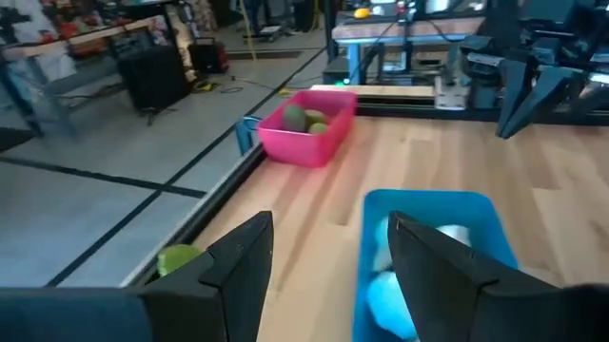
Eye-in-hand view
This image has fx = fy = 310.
How far does the spot at <171, 218> lie from the point of view of this shot (cm)? Use a full sentence.
Looking through the camera, the spot at <171, 218> is about 183 cm away.
Ranking the spot at <334, 144> and the spot at <285, 65> by distance from the camera, which comes out farther? Use a full sentence.
Between the spot at <285, 65> and the spot at <334, 144>, the one that lies farther from the camera is the spot at <285, 65>.
Between the spot at <571, 224> and the spot at <156, 202>, how much farther out is the latter (cm)? Use a full sentence.
The depth offset of the spot at <156, 202> relative to the spot at <571, 224> is 163 cm.
In this image, which is closer: the spot at <343, 219> or the spot at <109, 199>? Use a full sentence.
Comparing the spot at <343, 219> with the spot at <109, 199>, the nearer to the camera is the spot at <343, 219>.
